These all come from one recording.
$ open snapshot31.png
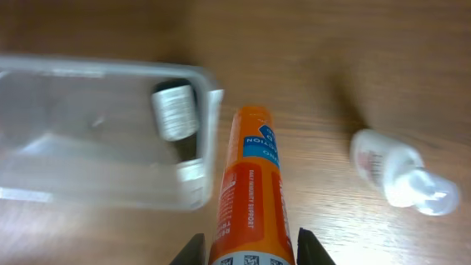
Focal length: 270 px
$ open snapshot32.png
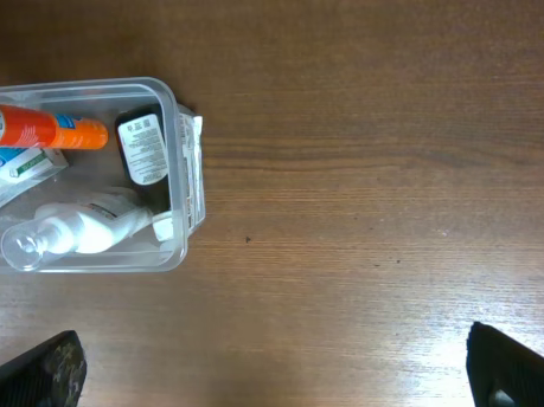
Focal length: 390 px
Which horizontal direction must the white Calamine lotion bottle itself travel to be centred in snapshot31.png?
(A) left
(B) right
A
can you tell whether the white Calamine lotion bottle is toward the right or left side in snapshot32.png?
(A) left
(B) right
A
